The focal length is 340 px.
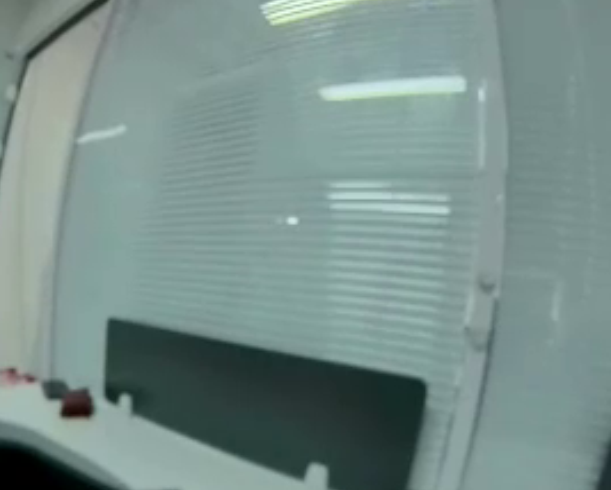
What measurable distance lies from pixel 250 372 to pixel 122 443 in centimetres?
32.9

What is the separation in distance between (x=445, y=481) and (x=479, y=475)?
6.0 centimetres

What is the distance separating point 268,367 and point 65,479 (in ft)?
1.620

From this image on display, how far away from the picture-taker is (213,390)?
638 millimetres

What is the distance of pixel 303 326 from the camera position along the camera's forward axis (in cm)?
63.4

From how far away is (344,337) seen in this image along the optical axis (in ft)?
1.967

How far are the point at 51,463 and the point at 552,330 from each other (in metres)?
0.628

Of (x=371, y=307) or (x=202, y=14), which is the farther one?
(x=202, y=14)

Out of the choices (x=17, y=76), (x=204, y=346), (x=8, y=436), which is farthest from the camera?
(x=17, y=76)

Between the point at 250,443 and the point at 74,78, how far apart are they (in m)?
2.171

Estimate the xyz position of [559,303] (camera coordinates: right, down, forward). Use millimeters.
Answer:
(402, 74, 478)

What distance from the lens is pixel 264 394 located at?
1.944ft

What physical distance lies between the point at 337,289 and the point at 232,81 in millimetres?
584

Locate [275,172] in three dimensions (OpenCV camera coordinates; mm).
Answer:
(-61, -151, 730)

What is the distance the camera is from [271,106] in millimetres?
773

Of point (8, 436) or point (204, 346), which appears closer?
point (8, 436)

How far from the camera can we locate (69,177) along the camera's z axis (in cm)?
107.8

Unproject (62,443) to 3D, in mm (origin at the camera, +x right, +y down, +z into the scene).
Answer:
(-504, 385, 528)

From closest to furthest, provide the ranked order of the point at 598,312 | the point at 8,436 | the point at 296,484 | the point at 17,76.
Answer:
the point at 8,436
the point at 598,312
the point at 296,484
the point at 17,76

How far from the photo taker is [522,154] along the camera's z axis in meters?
0.550

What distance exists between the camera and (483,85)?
59.9 cm

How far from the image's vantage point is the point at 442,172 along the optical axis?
0.597m
